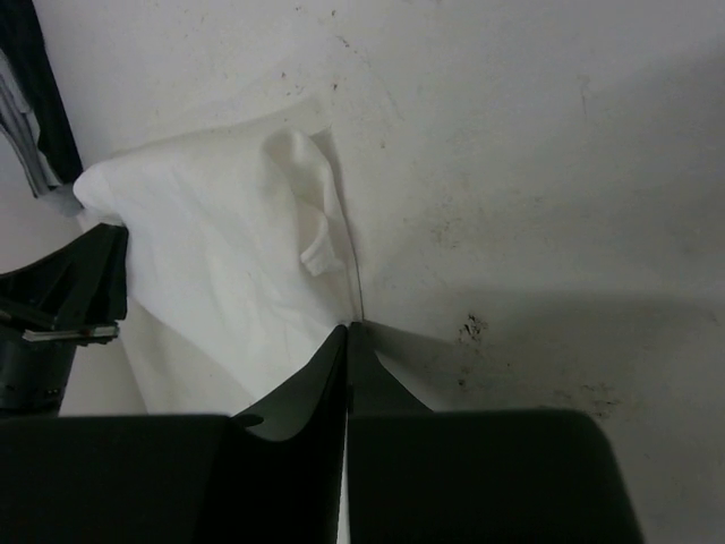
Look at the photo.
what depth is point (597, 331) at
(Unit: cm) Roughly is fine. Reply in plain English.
Seen from the camera, point (597, 331) lies at a depth of 9 centimetres.
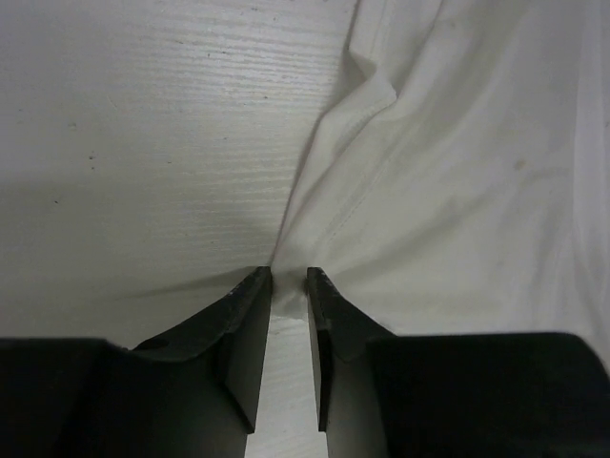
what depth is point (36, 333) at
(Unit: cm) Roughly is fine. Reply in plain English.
Seen from the camera, point (36, 333) lies at a depth of 12 centimetres.
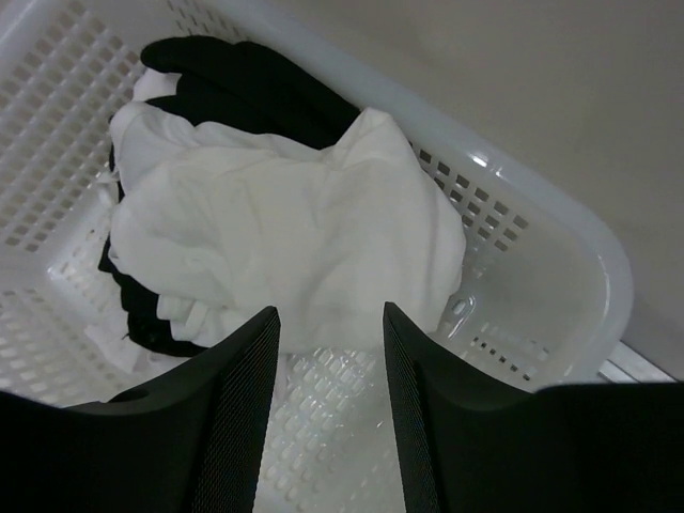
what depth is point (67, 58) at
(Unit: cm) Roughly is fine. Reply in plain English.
Seen from the camera, point (67, 58) lies at a depth of 25 centimetres.
